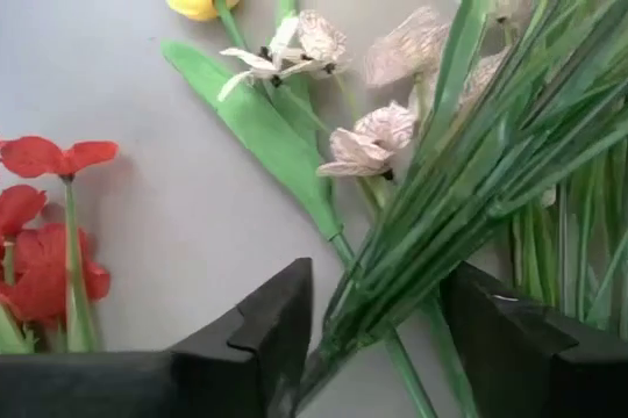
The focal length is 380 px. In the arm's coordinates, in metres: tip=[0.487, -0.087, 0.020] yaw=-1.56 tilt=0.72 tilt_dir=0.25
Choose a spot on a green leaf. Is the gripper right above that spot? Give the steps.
Green leaf: at (288, 157)
Spot straight below the gripper: (378, 275)
Offset right in the picture ≈ -0.030 m
Offset up in the picture ≈ 0.040 m
Picture right, in the arm's axes = (cos(yaw), sin(yaw)) = (cos(-1.56), sin(-1.56)) = (0.011, -1.000)
Picture up, in the arm's axes = (-sin(yaw), cos(yaw)) = (1.000, 0.011)
Move = offset right × picture right + offset up × picture up = -0.030 × (0.011, -1.000) + 0.040 × (1.000, 0.011) = (0.040, 0.030) m
New position = tip + move = (0.487, -0.087) + (0.040, 0.030) = (0.527, -0.057) m
Length of the move = √(0.040² + 0.030²) = 0.050 m
Lined up (within 0.02 m)? 0.050 ≥ 0.02, so no
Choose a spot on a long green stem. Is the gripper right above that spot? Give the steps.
Long green stem: at (79, 324)
Spot straight below the gripper: (378, 275)
Offset right in the picture ≈ -0.103 m
Offset up in the picture ≈ -0.014 m
Picture right, in the arm's axes = (cos(yaw), sin(yaw)) = (cos(-1.56), sin(-1.56)) = (0.011, -1.000)
Picture up, in the arm's axes = (-sin(yaw), cos(yaw)) = (1.000, 0.011)
Move = offset right × picture right + offset up × picture up = -0.103 × (0.011, -1.000) + (-0.014) × (1.000, 0.011) = (-0.015, 0.103) m
New position = tip + move = (0.487, -0.087) + (-0.015, 0.103) = (0.472, 0.016) m
Length of the move = √((-0.015)² + 0.103²) = 0.104 m
Lined up (within 0.02 m)? 0.104 ≥ 0.02, so no
